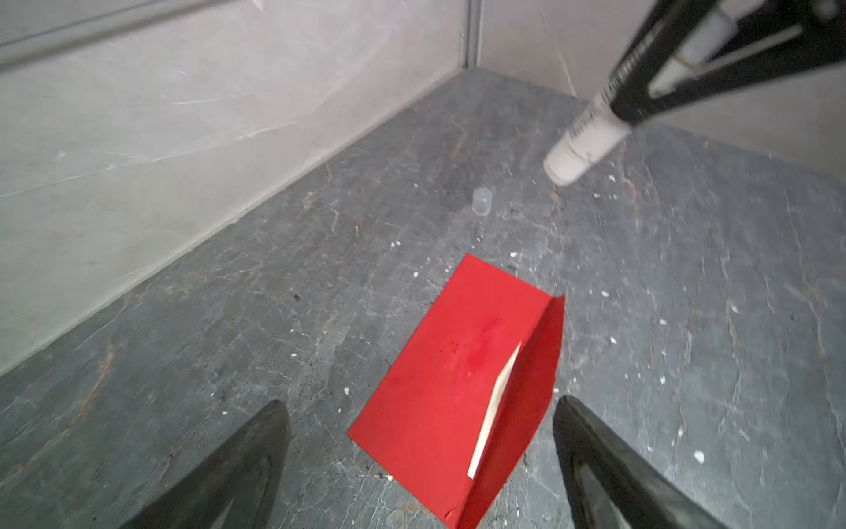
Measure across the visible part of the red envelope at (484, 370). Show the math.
True size ≈ 21.9 cm
Opposite edges: (406, 488), (538, 289)
Apparent size = √((538 − 406)² + (488 − 289)²) = 239 px
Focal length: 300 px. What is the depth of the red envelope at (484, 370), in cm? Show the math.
Distance from the camera = focal length × true size / apparent size = 300 × 21.9 / 239 = 27.5 cm
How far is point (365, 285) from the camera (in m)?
0.351
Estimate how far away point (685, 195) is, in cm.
40.6
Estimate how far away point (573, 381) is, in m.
0.277
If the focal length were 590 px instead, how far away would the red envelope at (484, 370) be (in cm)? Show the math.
Distance from the camera = focal length × true size / apparent size = 590 × 21.9 / 239 = 54.1 cm
